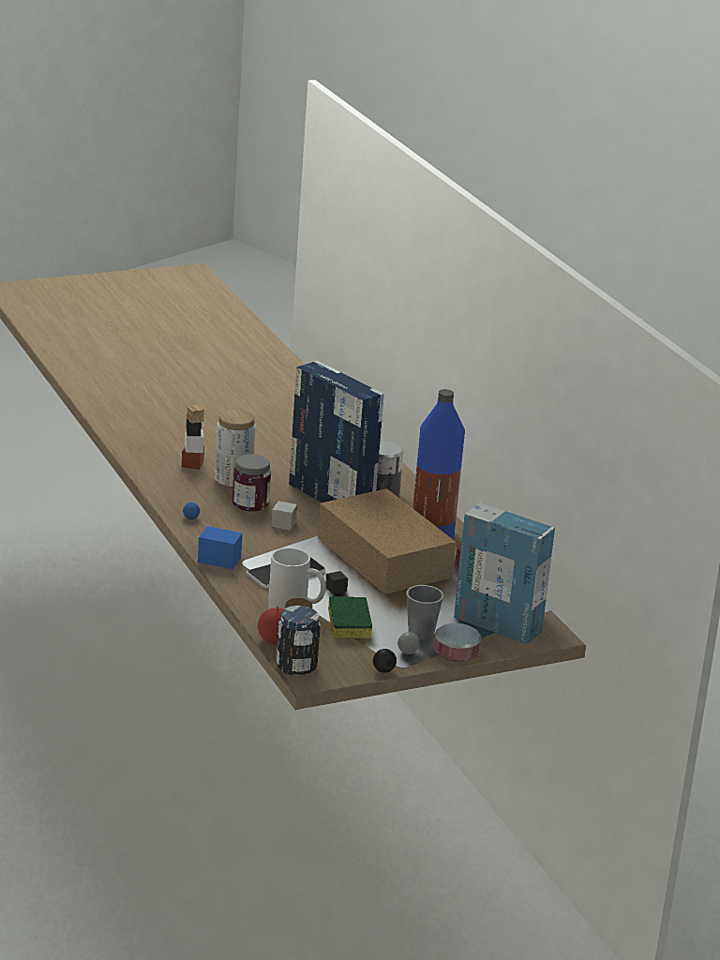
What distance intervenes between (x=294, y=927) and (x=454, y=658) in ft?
3.248

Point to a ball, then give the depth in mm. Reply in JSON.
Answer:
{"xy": [191, 510], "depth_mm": 4447}

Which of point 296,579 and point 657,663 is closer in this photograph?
point 296,579

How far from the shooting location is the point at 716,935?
4.827 meters

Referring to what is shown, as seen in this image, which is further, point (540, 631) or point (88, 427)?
point (88, 427)

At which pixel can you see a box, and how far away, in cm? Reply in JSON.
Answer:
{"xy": [386, 541], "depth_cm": 427.4}

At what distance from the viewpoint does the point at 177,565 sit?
6.118 metres

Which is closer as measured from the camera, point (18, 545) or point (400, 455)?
point (400, 455)

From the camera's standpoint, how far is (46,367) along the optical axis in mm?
5075

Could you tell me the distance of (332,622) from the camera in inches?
161.83

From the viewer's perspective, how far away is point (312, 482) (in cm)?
457.7

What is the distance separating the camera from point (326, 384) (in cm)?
446.4

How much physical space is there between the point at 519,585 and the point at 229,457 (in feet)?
2.548

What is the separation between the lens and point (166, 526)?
4.437 meters

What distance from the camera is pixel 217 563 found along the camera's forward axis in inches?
169.36

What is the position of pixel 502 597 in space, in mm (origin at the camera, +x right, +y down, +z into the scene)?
(261, 216, 4114)

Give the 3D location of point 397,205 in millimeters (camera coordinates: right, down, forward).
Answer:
(87, -642, 5252)

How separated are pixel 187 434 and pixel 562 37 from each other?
9.680 ft

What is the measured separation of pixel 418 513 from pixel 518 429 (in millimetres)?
531
